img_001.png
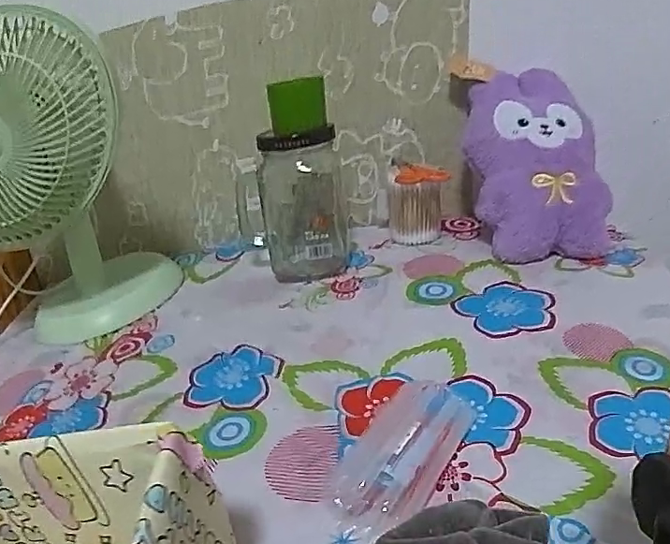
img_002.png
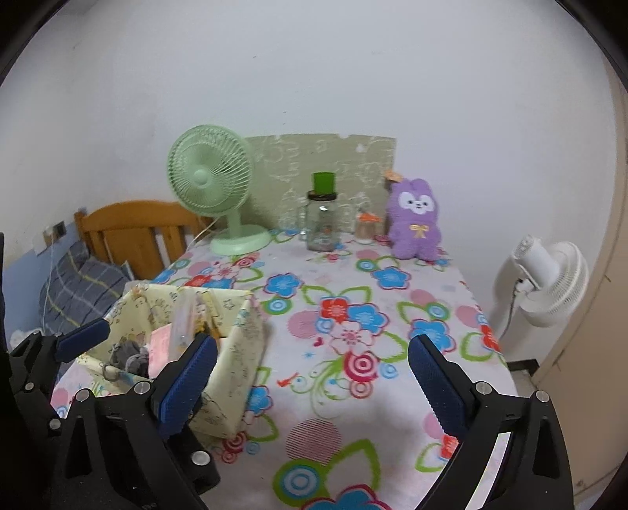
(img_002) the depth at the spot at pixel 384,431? The camera is 8.4in from the spot at pixel 384,431.
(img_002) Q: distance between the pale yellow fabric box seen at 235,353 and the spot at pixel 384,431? My estimate is 7.1in.
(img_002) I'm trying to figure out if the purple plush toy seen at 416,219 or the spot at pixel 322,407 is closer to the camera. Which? The nearer one is the spot at pixel 322,407.
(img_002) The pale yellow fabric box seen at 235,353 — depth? The pale yellow fabric box seen at 235,353 sits about 8.5in away.
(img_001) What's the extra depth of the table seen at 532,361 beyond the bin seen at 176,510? It's 7.7in farther away.
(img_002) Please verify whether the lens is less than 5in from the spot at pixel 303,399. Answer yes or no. no
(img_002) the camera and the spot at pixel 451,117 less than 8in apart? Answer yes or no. no
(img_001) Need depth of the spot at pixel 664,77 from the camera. 23.2in, roughly.
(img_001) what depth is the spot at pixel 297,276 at About 21.4in.
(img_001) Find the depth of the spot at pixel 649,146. Roughly 24.6in.
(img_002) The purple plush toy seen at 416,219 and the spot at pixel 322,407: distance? My estimate is 18.0in.
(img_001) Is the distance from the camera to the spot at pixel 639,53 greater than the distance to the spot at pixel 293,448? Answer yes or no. yes
